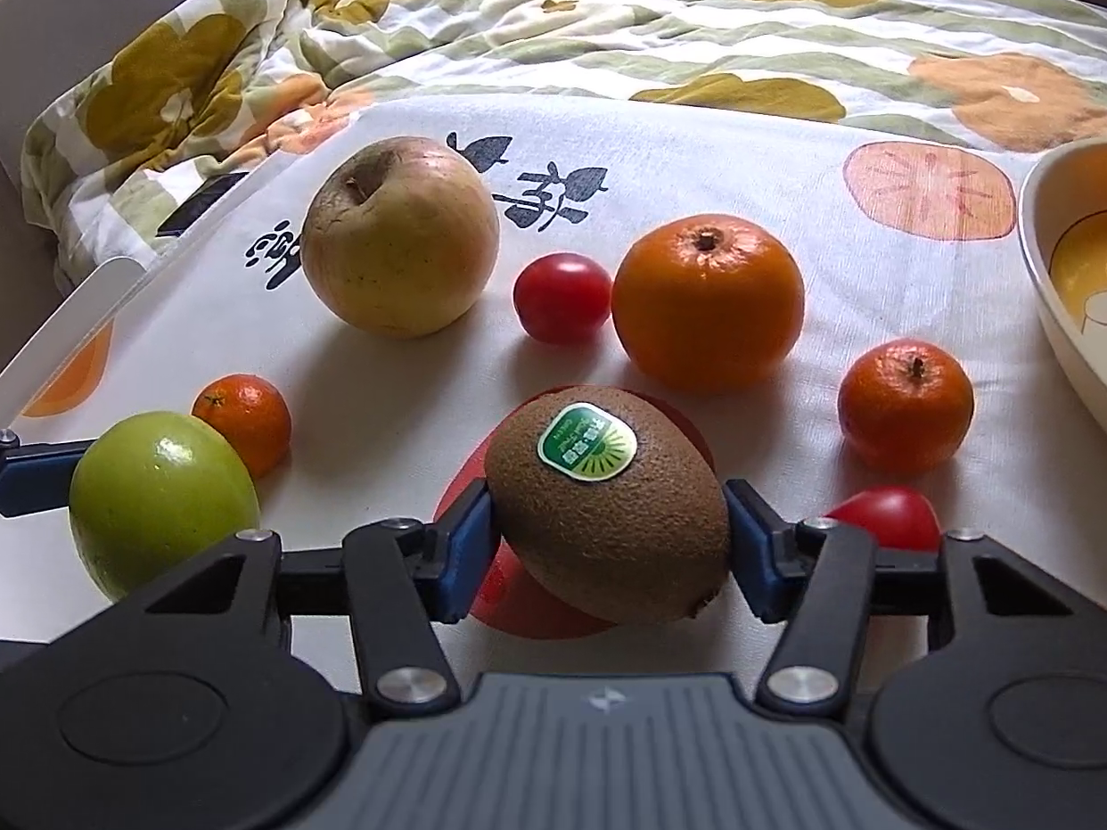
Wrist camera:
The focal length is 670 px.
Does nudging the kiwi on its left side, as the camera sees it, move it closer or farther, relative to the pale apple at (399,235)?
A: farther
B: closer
A: farther
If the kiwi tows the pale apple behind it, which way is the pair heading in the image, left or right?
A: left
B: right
B: right
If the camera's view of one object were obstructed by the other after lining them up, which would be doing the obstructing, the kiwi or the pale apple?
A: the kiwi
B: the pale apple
A: the kiwi
